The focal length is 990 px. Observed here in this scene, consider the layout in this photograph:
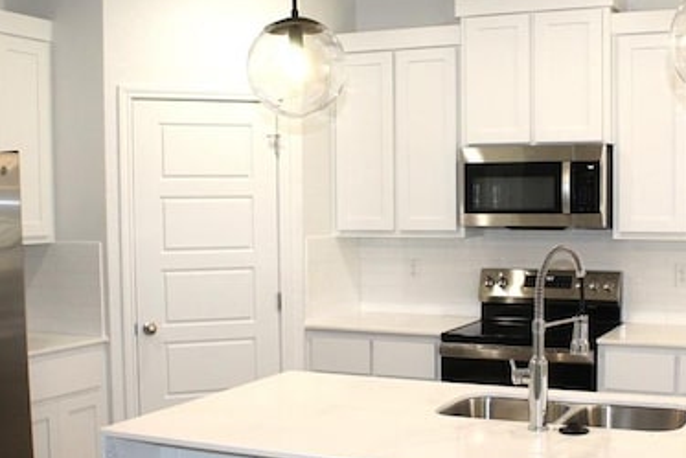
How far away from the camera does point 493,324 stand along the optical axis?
4.83 meters

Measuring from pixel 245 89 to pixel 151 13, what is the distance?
537 mm

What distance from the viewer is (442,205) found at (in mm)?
4892

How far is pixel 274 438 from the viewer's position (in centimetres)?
260

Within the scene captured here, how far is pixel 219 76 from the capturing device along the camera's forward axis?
15.7 feet

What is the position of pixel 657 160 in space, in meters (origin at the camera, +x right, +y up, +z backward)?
(1.43, 0.31, -4.42)

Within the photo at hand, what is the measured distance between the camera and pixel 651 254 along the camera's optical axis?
4.71m

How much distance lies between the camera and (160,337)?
15.4 ft

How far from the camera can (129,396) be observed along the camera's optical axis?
15.2ft

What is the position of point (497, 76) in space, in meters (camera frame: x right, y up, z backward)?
(0.73, 0.72, -4.67)

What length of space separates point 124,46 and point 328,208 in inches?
50.2

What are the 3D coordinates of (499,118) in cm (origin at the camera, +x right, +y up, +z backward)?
(74, 52, -467)

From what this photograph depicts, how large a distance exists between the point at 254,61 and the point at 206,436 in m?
1.08

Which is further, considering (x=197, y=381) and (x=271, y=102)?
(x=197, y=381)

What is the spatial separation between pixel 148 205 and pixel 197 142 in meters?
0.38

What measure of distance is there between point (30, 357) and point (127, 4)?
165cm

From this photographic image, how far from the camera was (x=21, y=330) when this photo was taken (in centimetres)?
391

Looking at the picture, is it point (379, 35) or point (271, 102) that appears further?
point (379, 35)

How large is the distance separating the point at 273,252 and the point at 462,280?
1.03 metres

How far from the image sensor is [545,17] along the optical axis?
179 inches
